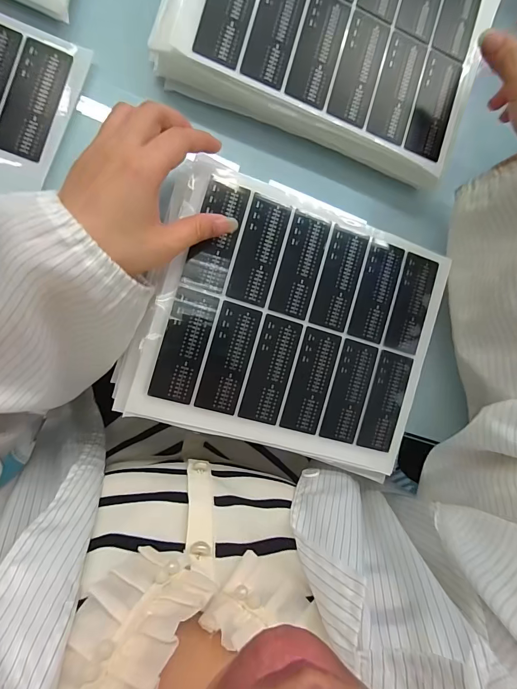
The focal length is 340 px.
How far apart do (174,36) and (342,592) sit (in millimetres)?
401

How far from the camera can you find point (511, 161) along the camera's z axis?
0.257m

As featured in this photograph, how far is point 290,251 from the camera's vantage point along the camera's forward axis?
297 mm

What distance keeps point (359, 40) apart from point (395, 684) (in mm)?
444

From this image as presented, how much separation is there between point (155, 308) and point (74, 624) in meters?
0.201

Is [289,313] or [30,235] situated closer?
[30,235]

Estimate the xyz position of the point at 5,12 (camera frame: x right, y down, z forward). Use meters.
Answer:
(-0.200, -0.263, 0.266)

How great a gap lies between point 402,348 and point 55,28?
0.402 m

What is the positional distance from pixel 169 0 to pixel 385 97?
190 millimetres

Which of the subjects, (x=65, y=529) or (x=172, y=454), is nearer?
(x=65, y=529)

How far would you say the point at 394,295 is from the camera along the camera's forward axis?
318 mm

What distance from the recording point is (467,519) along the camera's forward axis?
0.258 metres

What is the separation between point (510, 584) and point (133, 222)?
0.327 meters

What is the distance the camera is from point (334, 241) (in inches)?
12.04

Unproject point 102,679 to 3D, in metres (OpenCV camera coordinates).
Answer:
(-0.071, 0.154, 0.154)

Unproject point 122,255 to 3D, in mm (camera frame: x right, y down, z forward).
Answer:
(-87, -57, 216)

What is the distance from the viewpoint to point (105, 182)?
20.9 cm

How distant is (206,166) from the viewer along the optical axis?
0.924 feet

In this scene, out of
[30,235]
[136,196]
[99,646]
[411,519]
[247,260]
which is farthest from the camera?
[411,519]

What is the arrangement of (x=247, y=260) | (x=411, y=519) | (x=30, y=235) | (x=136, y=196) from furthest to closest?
(x=411, y=519), (x=247, y=260), (x=136, y=196), (x=30, y=235)

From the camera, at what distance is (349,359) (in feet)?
1.019

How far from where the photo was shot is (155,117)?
235mm

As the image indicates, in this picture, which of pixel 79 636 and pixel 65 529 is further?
pixel 65 529
